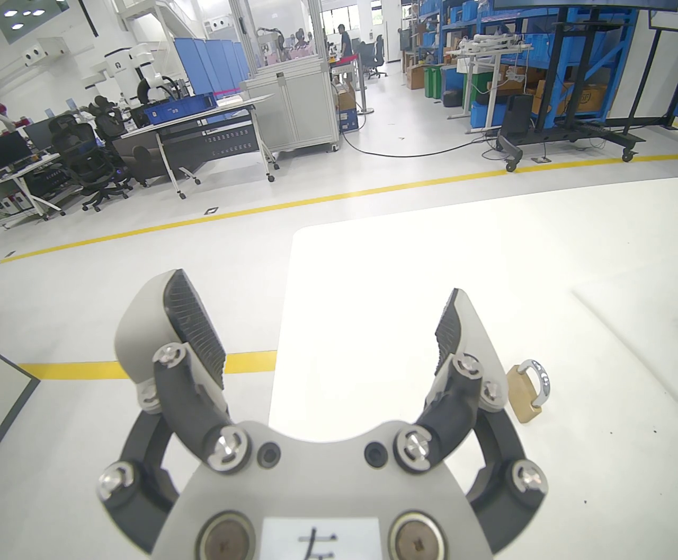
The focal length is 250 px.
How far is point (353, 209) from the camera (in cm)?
197.7
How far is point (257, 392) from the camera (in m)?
1.054
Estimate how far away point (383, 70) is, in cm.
684.2
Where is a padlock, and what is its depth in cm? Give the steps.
Location: (524, 395)
Endpoints: (518, 364), (539, 413)
Apparent span = √((539 − 518)² + (413 − 364)²) = 53 px
Actual span ≈ 4.4 cm
Depth = focal length × actual span / apparent span = 250 × 4.4 / 53 = 20.8 cm
